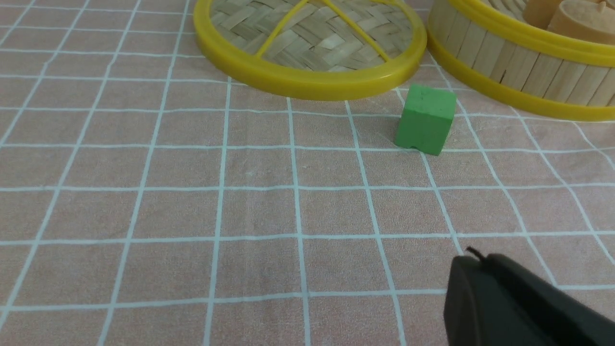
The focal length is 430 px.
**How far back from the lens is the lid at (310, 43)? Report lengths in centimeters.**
Approx. 36.1 cm

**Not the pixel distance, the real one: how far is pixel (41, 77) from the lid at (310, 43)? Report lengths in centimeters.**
Approx. 20.8 cm

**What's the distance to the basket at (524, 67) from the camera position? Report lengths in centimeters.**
Approx. 35.1 cm

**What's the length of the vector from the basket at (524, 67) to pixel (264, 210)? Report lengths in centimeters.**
Approx. 24.4 cm

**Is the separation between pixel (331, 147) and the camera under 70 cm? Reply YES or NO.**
YES

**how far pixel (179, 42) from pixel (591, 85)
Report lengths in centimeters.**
Approx. 34.4 cm

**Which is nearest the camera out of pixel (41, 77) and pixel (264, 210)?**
Pixel (264, 210)

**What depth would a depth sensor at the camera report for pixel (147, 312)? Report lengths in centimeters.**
Approx. 20.9 cm

